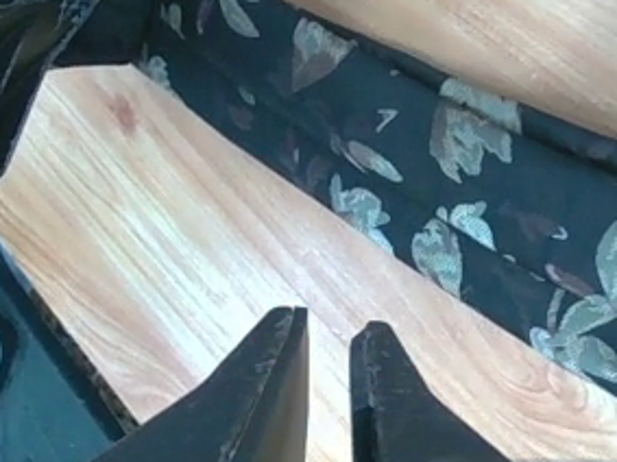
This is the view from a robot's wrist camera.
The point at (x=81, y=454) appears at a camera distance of 43.0 cm.
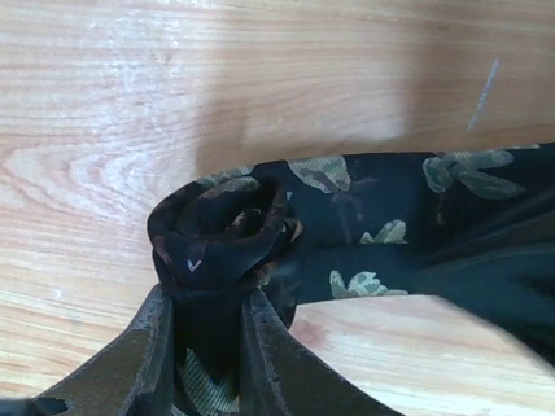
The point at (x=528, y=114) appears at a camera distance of 19.4 cm.
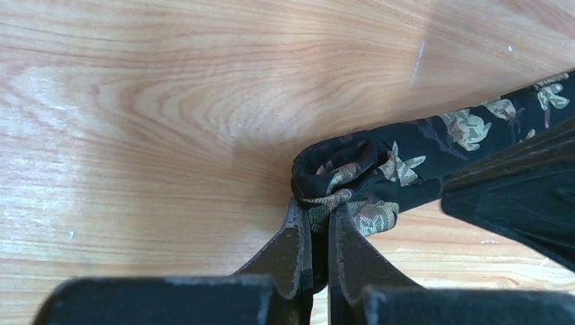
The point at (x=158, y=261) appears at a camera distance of 15.0 cm.
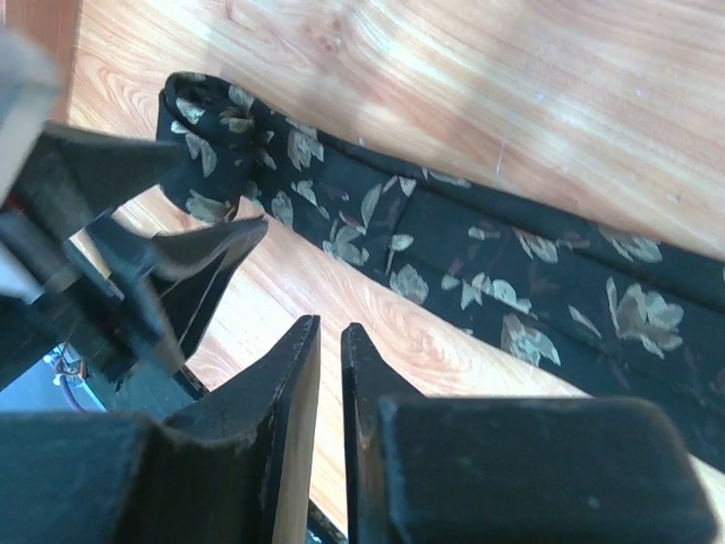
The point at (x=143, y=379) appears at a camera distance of 42.6 cm.
